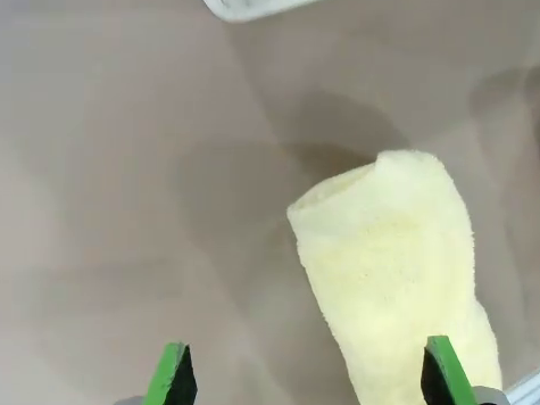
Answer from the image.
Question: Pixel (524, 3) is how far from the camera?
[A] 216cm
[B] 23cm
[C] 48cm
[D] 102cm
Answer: [B] 23cm

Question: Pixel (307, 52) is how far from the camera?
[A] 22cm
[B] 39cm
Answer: [A] 22cm

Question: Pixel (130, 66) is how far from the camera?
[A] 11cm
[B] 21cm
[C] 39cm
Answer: [B] 21cm

